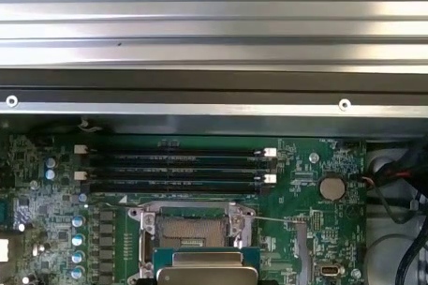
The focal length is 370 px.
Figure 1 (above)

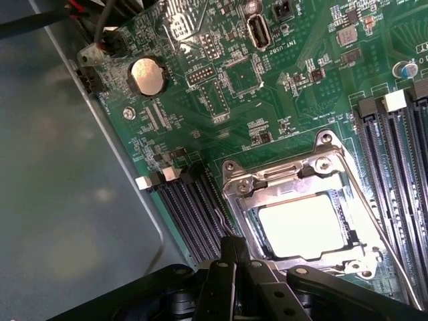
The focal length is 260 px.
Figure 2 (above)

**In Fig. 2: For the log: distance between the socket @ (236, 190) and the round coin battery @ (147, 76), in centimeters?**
About 8.4 cm.

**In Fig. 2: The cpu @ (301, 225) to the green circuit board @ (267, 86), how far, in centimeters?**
About 8.3 cm.

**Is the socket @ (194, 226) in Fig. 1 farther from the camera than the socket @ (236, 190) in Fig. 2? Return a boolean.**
True

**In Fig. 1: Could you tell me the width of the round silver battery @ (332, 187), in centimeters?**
About 2.2 cm.

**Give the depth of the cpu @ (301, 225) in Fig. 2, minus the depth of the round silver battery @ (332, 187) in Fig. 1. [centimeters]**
-14.4 cm.

